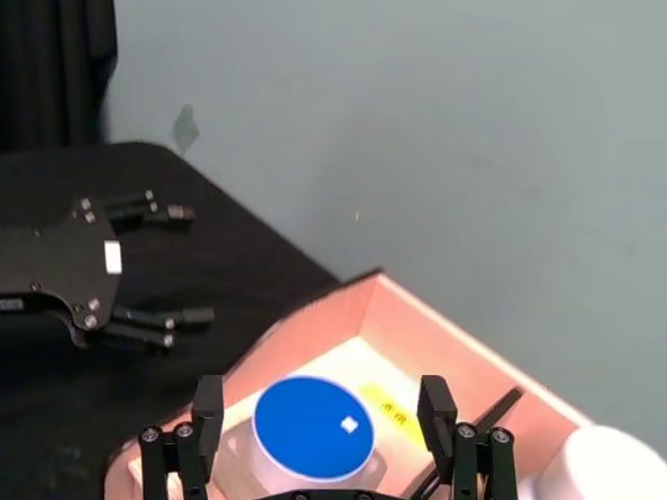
### How wide is the shiny blue lid from the gripper's point of view? Reply in plain English.
From the image, the width of the shiny blue lid is estimated at 49 mm.

### please estimate depth for the shiny blue lid
Reply in plain English.
The estimated depth of the shiny blue lid from the camera is 202 mm.

